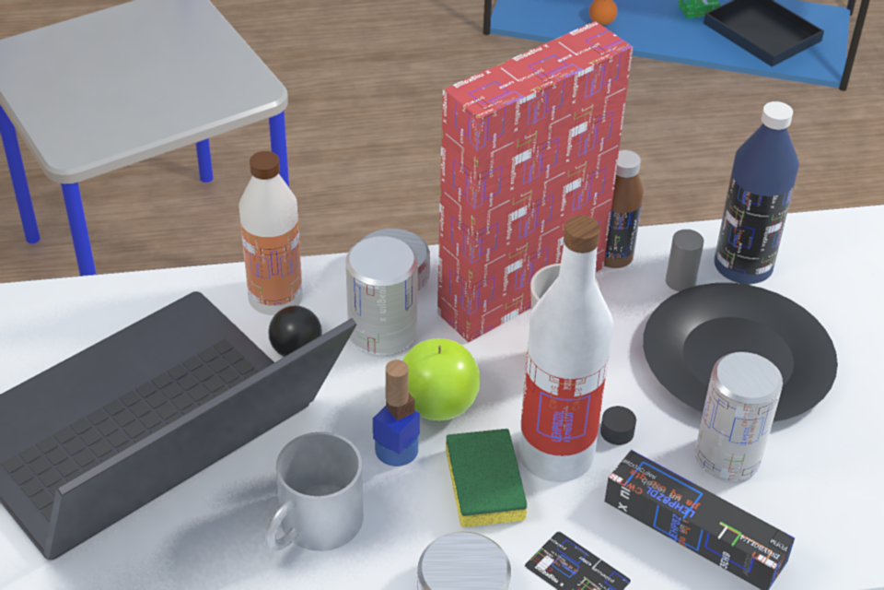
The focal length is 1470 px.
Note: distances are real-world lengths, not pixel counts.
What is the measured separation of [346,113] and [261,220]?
5.863 feet

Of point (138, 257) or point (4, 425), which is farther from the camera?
point (138, 257)

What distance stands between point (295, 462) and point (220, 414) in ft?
0.389

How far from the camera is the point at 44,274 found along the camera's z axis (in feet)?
9.429

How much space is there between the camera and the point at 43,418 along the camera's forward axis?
4.821 feet

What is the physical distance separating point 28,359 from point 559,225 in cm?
57.7

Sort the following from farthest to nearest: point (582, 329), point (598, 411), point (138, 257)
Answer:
point (138, 257) → point (598, 411) → point (582, 329)

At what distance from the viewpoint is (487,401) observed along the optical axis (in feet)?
4.968

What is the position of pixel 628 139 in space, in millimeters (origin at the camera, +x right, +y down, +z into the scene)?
(408, -340, 3215)

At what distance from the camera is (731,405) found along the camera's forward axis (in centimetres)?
137.0

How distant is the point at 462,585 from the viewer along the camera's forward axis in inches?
51.59

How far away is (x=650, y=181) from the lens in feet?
10.220

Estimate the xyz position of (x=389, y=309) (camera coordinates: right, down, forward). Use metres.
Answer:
(-0.053, 0.015, 1.506)

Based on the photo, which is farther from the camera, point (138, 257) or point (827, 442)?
point (138, 257)

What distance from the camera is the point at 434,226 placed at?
2998 mm

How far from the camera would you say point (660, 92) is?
3.340 m

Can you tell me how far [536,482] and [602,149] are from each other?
1.154 feet
